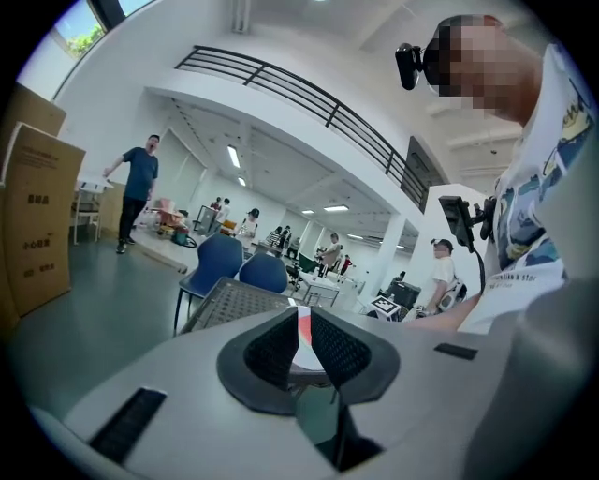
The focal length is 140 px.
Between the table at (230, 301) and the surface at (238, 218), what's the distance? Measure in m. Digits only.
5.34
How far away from the viewer does the table at (230, 301) sit? Measure in m. Digits only.
0.67
Can you estimate how far the surface at (253, 299) is from the surface at (263, 216)? Measure in m. Digits only.
5.22
Distance of the surface at (263, 216) from camera < 3 metres? True or false?
False.
Checking: how far is the surface at (238, 218) from my camera right now? Measure in m. Digits only.
5.42
How far does the surface at (197, 164) lie from the point of view of this shot? Measure in m. Digits only.
3.98
How far from the camera would you say the surface at (411, 221) is? Measure in m. Digits only.
2.83
